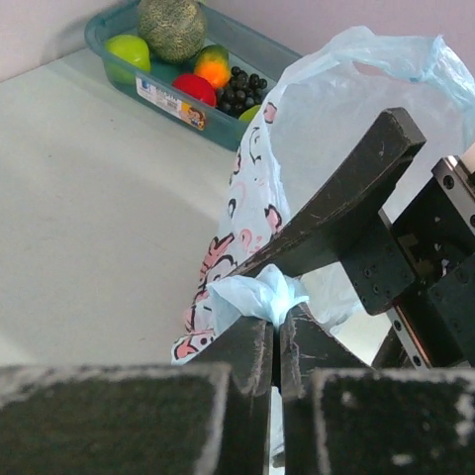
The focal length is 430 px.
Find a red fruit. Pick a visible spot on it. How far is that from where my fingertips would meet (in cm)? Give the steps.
Where the fingertips would meet: pixel (279, 292), depth ≈ 14.9 cm
Red fruit: pixel (189, 83), depth ≈ 66.6 cm
Ahead = object depth − fingertip depth = 66.6 − 14.9 = 51.7 cm
Right of the fingertips ≈ -14.7 cm
Down from the fingertips ≈ -26.1 cm
Total distance = √(ahead² + right² + down²) = √(51.7² + (-14.7)² + (-26.1)²) = 59.8 cm
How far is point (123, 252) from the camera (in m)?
0.553
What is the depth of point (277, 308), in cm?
11.4
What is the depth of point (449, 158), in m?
0.179
